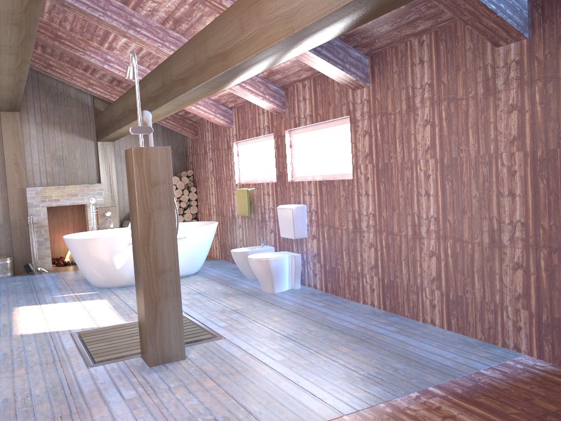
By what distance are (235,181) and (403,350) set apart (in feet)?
13.9

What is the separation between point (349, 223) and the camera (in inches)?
192

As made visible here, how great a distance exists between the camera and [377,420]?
8.34 feet

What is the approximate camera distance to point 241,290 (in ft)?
18.5

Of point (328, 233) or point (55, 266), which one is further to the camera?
point (55, 266)

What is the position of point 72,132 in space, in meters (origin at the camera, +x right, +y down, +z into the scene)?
(-3.35, -1.26, 8.26)

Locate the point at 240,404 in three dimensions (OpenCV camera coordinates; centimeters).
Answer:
(-22, 106, 281)

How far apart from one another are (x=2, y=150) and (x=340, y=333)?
20.8 ft

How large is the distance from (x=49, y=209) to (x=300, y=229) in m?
5.71

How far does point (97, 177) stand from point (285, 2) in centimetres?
647

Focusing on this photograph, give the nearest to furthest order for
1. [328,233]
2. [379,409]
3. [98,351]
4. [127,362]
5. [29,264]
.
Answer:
[379,409], [127,362], [98,351], [328,233], [29,264]

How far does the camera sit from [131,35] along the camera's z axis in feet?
16.5

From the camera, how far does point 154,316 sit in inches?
136

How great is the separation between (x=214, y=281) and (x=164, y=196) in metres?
2.99

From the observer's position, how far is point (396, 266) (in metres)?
4.32

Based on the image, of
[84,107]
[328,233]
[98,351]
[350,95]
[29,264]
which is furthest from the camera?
[84,107]

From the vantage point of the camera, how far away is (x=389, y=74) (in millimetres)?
4188

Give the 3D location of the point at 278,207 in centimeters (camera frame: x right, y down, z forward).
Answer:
(-3, -4, 577)

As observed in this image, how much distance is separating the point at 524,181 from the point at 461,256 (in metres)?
0.74

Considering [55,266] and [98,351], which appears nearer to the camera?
[98,351]

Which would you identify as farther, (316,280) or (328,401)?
(316,280)

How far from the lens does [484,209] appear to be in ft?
11.4

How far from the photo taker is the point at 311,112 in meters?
5.30
